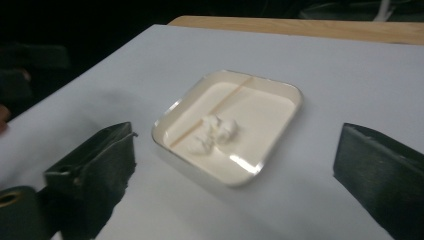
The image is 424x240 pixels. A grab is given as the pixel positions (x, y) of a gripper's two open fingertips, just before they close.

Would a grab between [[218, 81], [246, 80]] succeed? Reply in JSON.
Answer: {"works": false, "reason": "too_narrow"}

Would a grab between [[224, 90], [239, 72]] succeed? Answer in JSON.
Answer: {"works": true}

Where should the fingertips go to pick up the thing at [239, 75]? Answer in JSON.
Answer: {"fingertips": [[269, 135], [289, 153]]}

